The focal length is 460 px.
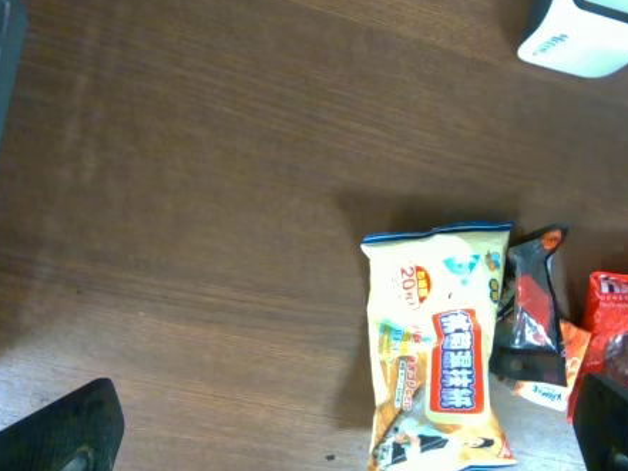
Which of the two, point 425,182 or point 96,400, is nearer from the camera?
point 96,400

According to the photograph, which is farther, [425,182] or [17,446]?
[425,182]

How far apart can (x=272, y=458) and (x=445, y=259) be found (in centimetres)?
23.0

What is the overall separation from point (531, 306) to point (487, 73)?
0.205 metres

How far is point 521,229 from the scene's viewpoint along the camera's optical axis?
404 millimetres

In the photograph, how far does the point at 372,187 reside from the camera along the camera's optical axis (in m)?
0.395

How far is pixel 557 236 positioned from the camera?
0.368 m

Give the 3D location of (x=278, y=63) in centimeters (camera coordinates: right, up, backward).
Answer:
(-2.8, 14.2, -38.4)

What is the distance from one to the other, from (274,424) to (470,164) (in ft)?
0.938

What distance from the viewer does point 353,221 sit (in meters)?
0.396

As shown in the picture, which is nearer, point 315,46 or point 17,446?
point 17,446

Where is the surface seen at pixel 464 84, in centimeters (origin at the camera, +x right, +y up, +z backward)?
(13.2, 13.1, -39.3)

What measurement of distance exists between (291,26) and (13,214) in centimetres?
26.7

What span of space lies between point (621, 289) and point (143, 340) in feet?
1.351

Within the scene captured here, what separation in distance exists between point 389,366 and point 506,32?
306mm

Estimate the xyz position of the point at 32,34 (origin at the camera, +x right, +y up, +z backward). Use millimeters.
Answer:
(-217, 155, -374)

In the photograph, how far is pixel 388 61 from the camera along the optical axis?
1.275ft

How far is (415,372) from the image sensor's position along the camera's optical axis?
14.60 inches

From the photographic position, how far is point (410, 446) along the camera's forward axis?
0.353 m

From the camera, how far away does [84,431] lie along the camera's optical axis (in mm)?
86

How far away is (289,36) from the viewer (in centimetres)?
38.3
